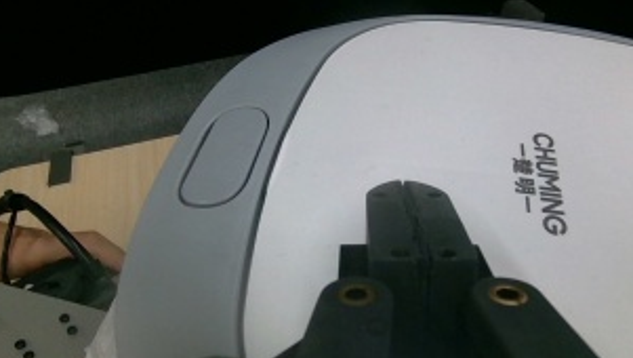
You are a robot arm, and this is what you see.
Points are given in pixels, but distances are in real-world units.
Please compute the straight-line distance between point x=179, y=118 and point x=369, y=95.
Approximately 1.37 meters.
Depth of point x=369, y=95 from the viewer?
Approximately 0.15 meters.
How far away does point x=337, y=190 sit from the point where this was shot?
Approximately 0.12 meters.
what is distance between point x=165, y=83 and point x=93, y=260
Approximately 1.35 meters.
Checking: how far is point x=188, y=68 from my camera right now?
Approximately 1.57 meters.
How far off is point x=59, y=131 from whoever took this picture?
Approximately 1.48 meters.
